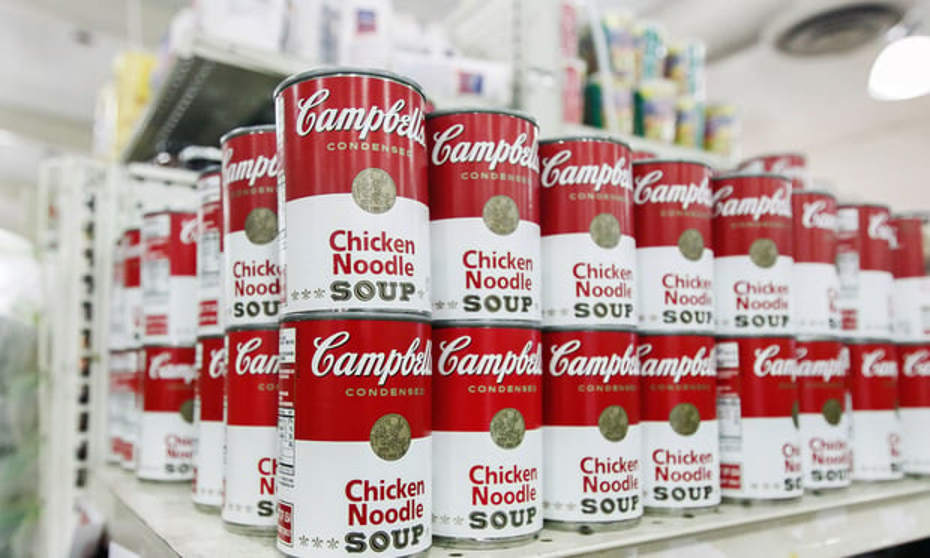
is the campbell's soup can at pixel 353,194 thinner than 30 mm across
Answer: nope
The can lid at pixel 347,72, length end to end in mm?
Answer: 63 mm
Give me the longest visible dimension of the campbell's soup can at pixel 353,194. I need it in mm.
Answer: 103 mm
